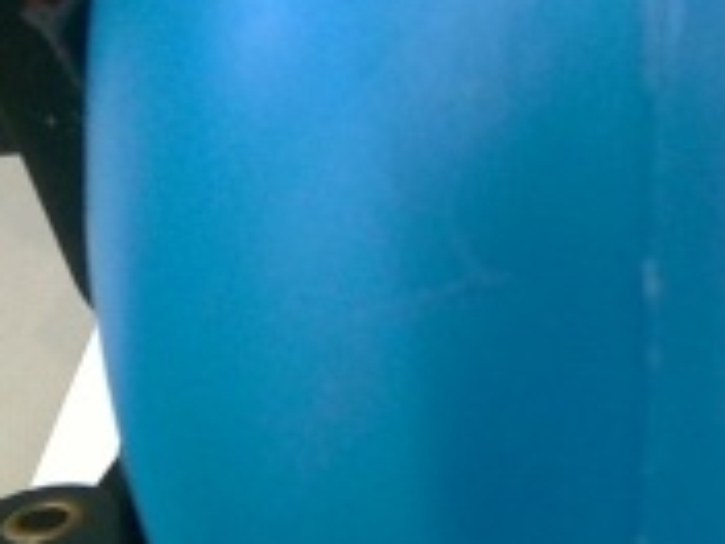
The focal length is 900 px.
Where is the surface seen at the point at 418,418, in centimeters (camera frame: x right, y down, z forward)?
(0.3, 0.9, 5.3)

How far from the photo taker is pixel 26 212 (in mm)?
1276

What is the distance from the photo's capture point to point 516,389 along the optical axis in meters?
0.050

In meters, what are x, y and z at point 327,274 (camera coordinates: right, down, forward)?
(-0.002, 0.000, 0.053)

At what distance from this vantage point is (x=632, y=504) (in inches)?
1.98

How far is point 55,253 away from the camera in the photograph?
1227 mm

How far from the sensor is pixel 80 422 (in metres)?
0.342

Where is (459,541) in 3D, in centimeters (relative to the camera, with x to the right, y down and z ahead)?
(0.6, 1.6, 5.4)

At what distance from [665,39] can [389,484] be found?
0.030 metres

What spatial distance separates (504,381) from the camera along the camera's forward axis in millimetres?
50

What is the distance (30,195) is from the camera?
4.259 ft

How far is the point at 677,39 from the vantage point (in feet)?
0.142

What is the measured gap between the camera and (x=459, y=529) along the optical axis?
53 millimetres

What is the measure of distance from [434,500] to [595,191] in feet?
0.069

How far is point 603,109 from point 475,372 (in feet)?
0.054
